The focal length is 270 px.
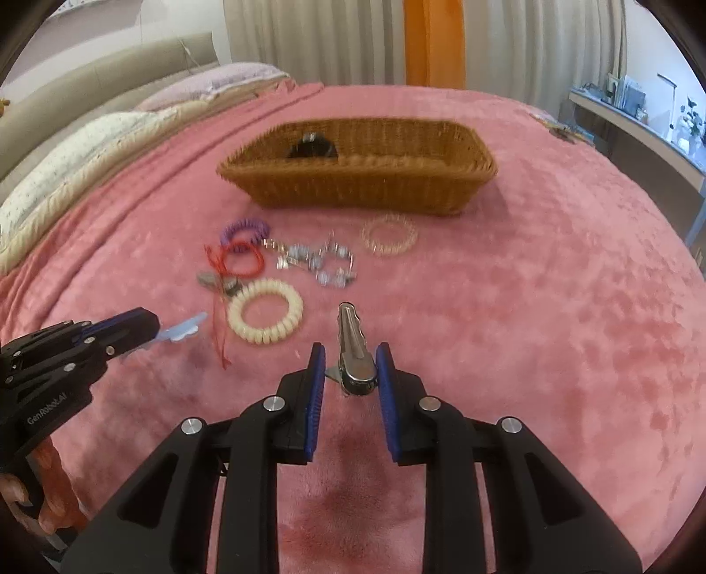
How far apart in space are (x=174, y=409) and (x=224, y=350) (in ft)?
0.19

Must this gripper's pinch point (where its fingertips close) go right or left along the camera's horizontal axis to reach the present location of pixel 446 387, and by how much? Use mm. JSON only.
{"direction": "right", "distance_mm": 54}

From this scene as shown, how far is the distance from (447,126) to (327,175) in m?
0.22

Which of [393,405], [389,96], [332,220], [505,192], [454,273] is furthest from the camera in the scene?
[389,96]

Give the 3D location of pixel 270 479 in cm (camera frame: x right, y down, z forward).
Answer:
(-2.0, 4.8, 5.4)

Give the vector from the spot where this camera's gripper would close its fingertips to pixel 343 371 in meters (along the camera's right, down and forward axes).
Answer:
(-0.005, 0.000, -0.016)

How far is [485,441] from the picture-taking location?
0.211ft

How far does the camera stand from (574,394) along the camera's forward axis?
4.77 inches

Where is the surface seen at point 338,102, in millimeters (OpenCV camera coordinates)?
(-44, -623, 766)

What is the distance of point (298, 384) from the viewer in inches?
3.57

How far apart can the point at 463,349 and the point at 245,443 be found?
138 mm

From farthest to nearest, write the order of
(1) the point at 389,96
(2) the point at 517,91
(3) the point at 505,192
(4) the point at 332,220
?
1. (2) the point at 517,91
2. (1) the point at 389,96
3. (3) the point at 505,192
4. (4) the point at 332,220

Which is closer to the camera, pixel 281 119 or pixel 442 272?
pixel 442 272

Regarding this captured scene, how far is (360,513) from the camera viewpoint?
0.10m

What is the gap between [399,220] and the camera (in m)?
0.25

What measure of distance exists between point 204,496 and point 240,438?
0.84 inches

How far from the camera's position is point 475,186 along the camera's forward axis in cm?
20.8

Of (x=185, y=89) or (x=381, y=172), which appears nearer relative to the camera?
(x=381, y=172)

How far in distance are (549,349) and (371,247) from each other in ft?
0.54

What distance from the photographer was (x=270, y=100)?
90.4cm

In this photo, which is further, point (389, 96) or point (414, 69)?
point (414, 69)

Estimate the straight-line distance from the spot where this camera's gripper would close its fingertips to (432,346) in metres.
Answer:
0.06

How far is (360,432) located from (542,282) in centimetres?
18.3

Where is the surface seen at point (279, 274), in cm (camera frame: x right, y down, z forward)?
(-5.9, -1.0, 21.7)

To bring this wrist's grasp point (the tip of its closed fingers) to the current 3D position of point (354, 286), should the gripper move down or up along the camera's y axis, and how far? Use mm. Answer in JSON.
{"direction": "up", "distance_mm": 37}

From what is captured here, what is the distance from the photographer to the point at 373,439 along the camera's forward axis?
0.417ft

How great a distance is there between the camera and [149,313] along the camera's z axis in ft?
0.43
